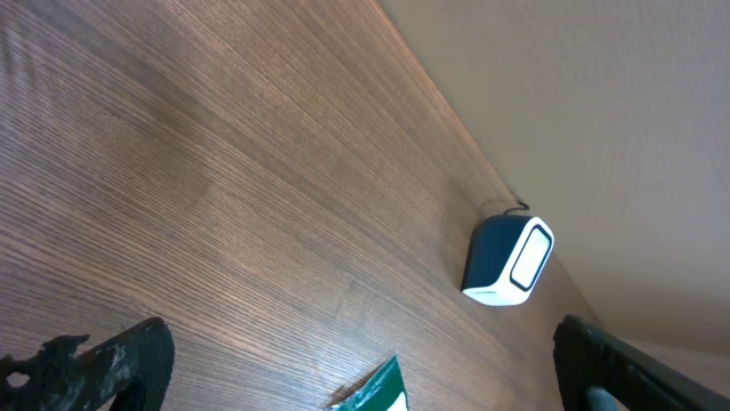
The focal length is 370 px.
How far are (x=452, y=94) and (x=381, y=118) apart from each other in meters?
0.140

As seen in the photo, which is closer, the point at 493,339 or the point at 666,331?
the point at 493,339

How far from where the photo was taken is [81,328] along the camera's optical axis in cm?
21.5

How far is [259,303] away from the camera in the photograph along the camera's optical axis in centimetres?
29.5

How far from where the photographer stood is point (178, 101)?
0.261 metres

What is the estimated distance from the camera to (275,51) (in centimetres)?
31.9

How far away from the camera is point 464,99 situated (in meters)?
0.495

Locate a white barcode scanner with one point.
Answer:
[510,262]

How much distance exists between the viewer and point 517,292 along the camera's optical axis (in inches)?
19.01

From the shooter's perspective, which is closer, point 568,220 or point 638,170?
point 638,170

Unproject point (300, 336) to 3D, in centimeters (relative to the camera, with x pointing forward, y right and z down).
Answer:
(31.9, -5.6, 11.2)

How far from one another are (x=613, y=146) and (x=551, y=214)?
0.190 meters

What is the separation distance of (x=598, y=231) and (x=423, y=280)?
382 mm

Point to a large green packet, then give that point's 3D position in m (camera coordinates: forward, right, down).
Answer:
[374,393], at (0.373, 0.009, 0.189)

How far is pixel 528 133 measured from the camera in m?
0.504

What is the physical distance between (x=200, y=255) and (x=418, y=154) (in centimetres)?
27.8

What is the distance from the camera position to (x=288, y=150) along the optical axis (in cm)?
32.3

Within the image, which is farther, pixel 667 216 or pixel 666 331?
pixel 666 331

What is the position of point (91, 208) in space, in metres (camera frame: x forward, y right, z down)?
(0.222, -0.166, 0.001)
